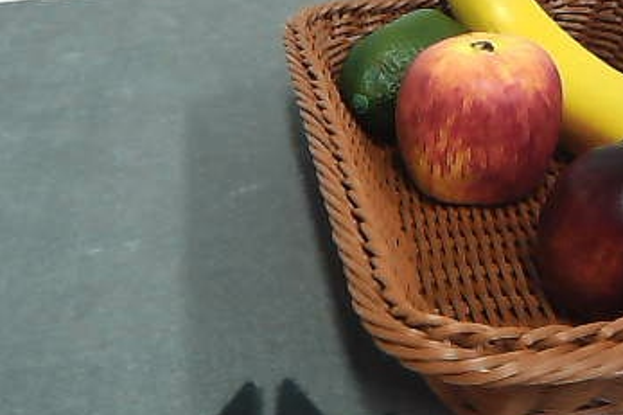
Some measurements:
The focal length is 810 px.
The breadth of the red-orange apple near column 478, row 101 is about 7cm.
